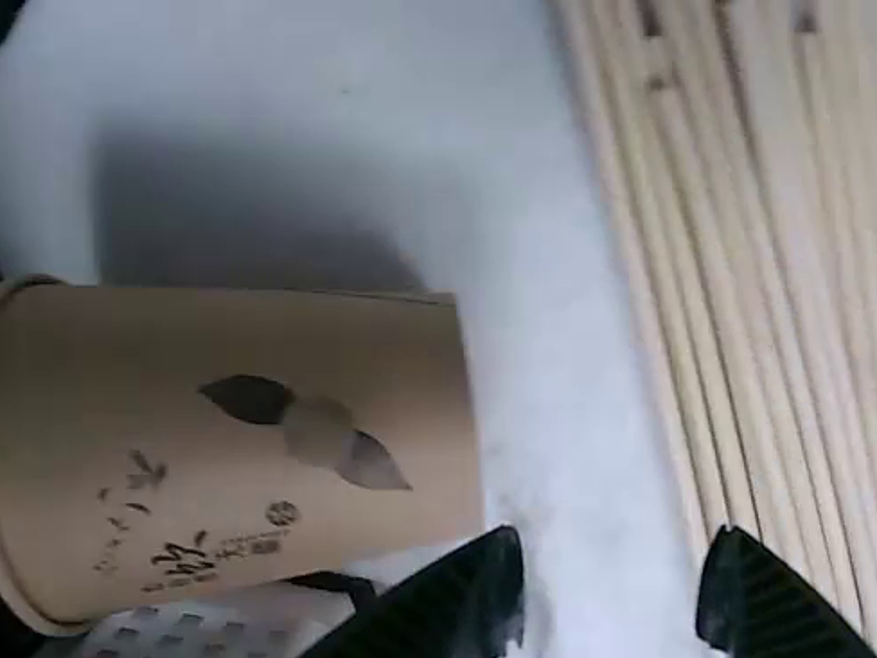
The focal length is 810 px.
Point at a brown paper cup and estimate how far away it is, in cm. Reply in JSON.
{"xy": [177, 441], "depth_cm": 14.1}
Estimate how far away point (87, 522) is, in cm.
13.8
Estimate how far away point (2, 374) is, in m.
0.131
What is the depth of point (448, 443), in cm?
15.9
